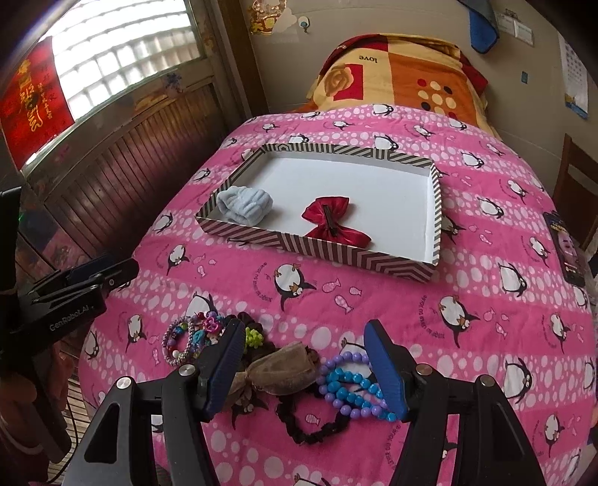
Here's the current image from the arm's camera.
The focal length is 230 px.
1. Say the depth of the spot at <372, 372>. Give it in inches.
7.5 inches
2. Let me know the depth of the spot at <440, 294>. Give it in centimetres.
22.1 centimetres
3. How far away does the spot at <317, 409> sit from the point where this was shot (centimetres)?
17.8 centimetres
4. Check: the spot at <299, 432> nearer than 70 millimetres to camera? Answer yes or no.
no
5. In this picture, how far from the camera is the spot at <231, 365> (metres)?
0.088 metres
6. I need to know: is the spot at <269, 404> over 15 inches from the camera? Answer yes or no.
no
